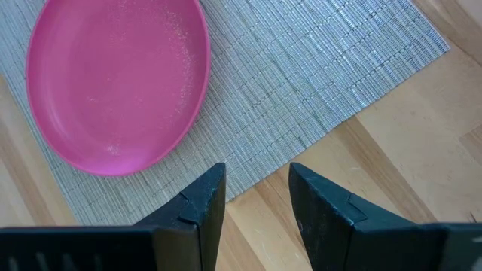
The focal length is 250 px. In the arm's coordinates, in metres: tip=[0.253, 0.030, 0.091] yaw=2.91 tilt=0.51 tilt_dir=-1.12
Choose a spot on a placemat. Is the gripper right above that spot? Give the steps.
Placemat: at (324, 90)
Where the gripper would land: (291, 160)
Offset right in the image ≈ 0.025 m
Offset up in the image ≈ 0.055 m
Image right, in the arm's axes = (cos(yaw), sin(yaw)) = (cos(2.91), sin(2.91)) = (-0.973, 0.230)
Image up, in the arm's axes = (-sin(yaw), cos(yaw)) = (-0.230, -0.973)
Move = offset right * image right + offset up * image up = 0.025 * (-0.973, 0.230) + 0.055 * (-0.230, -0.973) = (-0.037, -0.048) m
Target = tip + move = (0.253, 0.030) + (-0.037, -0.048) = (0.216, -0.018) m
Distance to move = sqrt((-0.037)^2 + (-0.048)^2) = 0.061 m
Lined up (within 0.02 m)? 0.061 >= 0.02, so no
